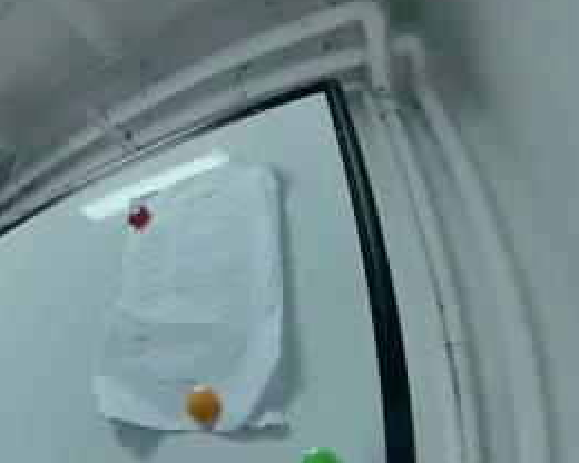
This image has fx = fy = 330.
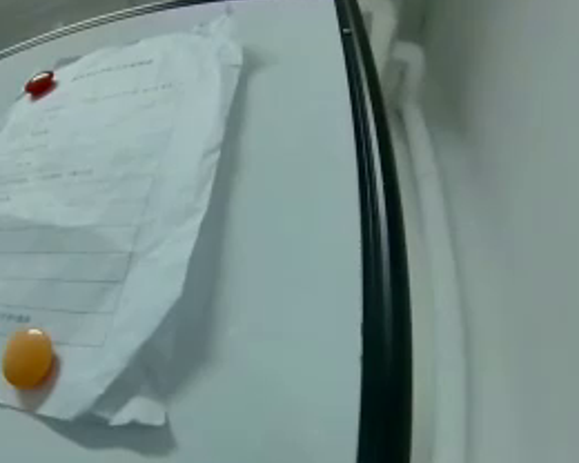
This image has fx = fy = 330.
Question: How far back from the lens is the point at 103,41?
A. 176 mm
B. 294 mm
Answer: B

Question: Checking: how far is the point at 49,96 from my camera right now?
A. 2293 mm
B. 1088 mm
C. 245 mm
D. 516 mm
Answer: C

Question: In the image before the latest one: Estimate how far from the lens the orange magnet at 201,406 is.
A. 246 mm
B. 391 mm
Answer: A

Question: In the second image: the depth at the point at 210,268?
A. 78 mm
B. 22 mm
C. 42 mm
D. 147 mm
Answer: D

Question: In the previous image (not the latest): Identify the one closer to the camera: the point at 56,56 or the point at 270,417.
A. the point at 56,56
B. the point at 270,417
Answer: B

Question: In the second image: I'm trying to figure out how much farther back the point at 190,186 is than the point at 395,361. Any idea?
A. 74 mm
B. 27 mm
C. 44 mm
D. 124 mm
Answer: C

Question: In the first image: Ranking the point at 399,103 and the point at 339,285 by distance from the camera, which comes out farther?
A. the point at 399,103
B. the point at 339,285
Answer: A

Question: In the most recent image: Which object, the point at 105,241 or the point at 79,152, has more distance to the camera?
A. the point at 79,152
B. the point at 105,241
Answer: A

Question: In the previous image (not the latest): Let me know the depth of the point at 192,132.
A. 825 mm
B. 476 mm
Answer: B

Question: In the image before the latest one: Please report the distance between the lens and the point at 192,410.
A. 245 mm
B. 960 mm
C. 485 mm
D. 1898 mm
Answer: A

